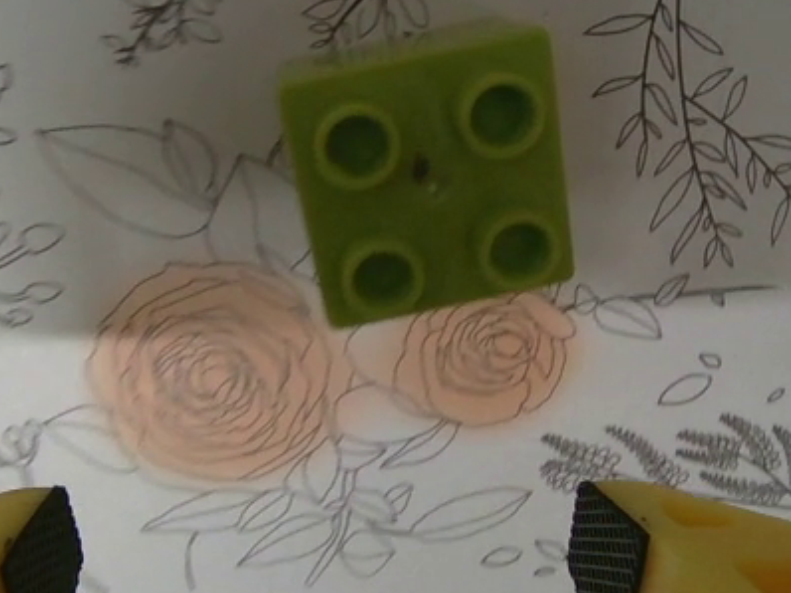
Q1. Is the small green brick at [428, 172] left or right of the gripper, and by how much?
A1. 1.2 cm to the right

Q2. To aim straight at the small green brick at [428, 172], how far up or down in the tool frame should the gripper travel?
A: 4.0 cm down
B: 4.0 cm up
A2. B

Q3. How far is it, along the gripper's heading, from the fingertips to the small green brick at [428, 172]?
A: 7.7 cm
B: 1.3 cm
C: 4.3 cm
D: 2.4 cm
A3. B

